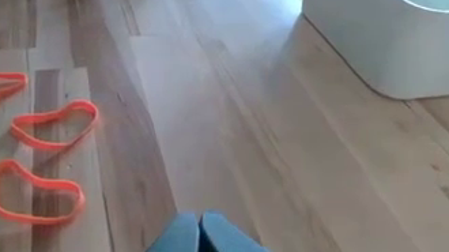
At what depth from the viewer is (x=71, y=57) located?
0.385m

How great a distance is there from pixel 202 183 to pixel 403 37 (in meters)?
0.190

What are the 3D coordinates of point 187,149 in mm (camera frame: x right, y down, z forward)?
(-27, 17, 313)

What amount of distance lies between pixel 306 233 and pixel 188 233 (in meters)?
0.195

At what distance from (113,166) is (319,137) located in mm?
154

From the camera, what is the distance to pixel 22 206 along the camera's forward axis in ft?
0.829

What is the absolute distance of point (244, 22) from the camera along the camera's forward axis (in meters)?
0.470

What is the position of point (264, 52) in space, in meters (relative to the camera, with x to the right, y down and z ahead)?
(0.035, -0.068, 0.428)

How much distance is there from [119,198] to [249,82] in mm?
167

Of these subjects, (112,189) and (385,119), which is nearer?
(112,189)

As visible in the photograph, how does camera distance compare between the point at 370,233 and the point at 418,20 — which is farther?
the point at 418,20

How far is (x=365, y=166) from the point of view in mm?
322

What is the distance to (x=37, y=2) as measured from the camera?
46.1 cm

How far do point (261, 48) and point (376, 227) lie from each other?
0.213 meters

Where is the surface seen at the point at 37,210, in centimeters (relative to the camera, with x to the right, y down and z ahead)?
(-11.4, 5.1, 25.3)

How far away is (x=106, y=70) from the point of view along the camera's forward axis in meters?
0.376

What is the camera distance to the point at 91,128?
31.6 centimetres

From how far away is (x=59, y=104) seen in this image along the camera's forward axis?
1.090ft

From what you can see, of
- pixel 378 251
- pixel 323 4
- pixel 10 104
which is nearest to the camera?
pixel 378 251

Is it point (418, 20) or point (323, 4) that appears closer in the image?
point (418, 20)

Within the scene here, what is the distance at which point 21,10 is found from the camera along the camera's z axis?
44.1 centimetres

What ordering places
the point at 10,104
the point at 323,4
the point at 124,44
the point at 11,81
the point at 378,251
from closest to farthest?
the point at 378,251
the point at 10,104
the point at 11,81
the point at 124,44
the point at 323,4

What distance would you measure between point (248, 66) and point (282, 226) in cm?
17.9
